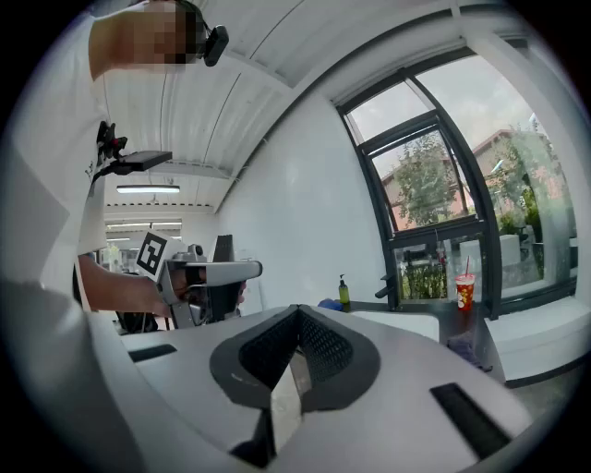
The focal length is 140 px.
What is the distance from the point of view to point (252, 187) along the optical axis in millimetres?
2004

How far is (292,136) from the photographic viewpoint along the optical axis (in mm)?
1338

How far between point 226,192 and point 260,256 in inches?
71.17

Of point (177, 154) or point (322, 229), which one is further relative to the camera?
point (177, 154)

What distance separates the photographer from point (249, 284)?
186.4 cm

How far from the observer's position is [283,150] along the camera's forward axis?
146.0cm

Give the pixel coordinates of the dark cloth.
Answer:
(470, 350)

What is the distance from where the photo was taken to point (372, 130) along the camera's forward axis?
1.037m

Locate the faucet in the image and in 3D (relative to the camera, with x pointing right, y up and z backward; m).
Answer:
(388, 289), at (0.436, -0.248, -0.584)

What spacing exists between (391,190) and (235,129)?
2004 mm

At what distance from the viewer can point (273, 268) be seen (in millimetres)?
1658

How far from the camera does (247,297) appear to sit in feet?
5.888

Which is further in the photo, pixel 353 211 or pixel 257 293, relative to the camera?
pixel 257 293

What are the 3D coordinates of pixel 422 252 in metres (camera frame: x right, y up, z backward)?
(0.991, -0.114, -0.891)

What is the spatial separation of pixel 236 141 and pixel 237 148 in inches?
5.09

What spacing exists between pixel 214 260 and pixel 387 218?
2662 mm

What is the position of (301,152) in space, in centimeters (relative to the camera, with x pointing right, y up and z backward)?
(3.4, 84.8, -125.6)

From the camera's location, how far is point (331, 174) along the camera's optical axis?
3.416 ft

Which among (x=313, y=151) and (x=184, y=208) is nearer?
(x=313, y=151)
